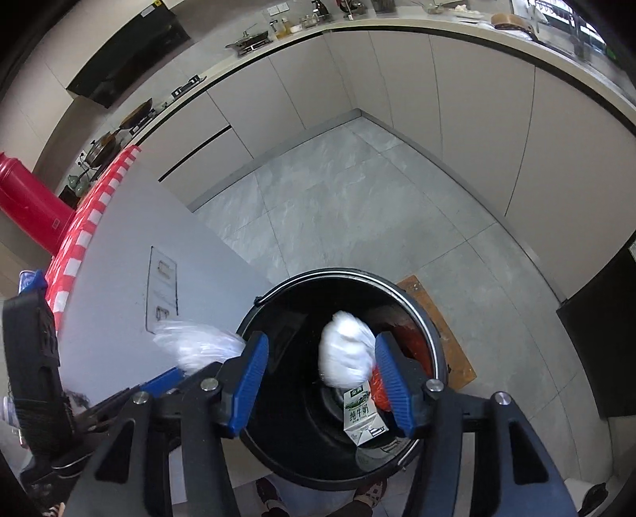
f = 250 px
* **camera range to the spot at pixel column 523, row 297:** 72.2 cm
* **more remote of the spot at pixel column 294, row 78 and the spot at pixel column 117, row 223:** The spot at pixel column 294, row 78
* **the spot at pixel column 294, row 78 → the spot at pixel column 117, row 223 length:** 151.1 cm
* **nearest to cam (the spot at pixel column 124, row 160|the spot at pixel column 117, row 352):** The spot at pixel column 117, row 352
